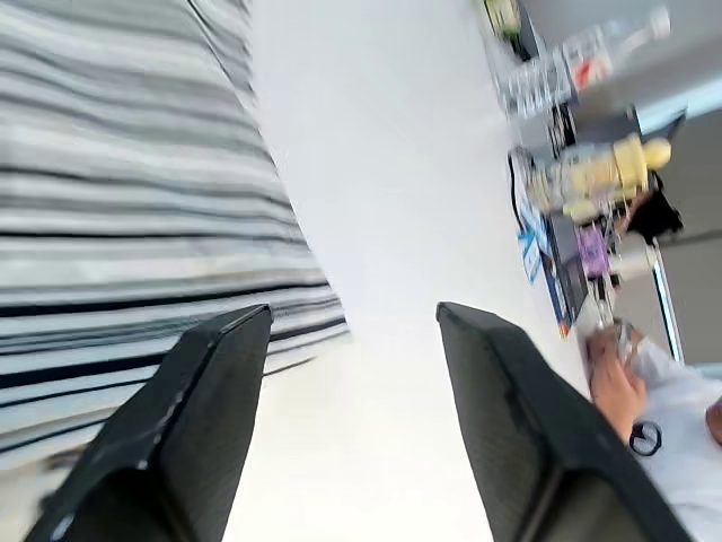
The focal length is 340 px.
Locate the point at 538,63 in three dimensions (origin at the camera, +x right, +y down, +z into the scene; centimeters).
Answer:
(27.0, -34.2, 51.4)

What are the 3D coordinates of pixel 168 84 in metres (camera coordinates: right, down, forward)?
(-0.072, -0.078, 0.130)

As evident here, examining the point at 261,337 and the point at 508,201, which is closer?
the point at 261,337

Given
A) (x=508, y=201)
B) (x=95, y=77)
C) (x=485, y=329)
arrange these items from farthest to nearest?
(x=508, y=201)
(x=95, y=77)
(x=485, y=329)

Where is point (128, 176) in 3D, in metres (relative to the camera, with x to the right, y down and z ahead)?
(-0.078, -0.038, 0.115)

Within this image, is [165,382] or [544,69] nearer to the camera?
[165,382]

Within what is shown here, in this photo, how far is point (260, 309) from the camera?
0.306 feet

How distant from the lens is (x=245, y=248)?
0.137 metres

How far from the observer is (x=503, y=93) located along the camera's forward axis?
489 millimetres

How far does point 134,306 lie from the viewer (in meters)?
0.108

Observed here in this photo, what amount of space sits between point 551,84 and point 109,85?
599 mm

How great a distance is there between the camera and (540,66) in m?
0.514

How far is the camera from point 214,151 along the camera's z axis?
0.136 meters

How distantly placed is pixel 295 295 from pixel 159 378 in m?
0.086

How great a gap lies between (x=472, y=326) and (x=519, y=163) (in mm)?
495

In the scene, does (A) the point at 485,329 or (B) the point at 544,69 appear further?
(B) the point at 544,69

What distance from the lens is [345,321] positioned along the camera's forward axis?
166 millimetres

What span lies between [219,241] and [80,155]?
4.8 centimetres

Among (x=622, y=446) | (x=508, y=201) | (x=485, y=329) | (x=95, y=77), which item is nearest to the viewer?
(x=622, y=446)

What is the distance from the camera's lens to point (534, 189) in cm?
53.0

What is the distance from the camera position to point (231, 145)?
0.142 metres

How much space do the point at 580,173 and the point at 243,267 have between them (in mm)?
591
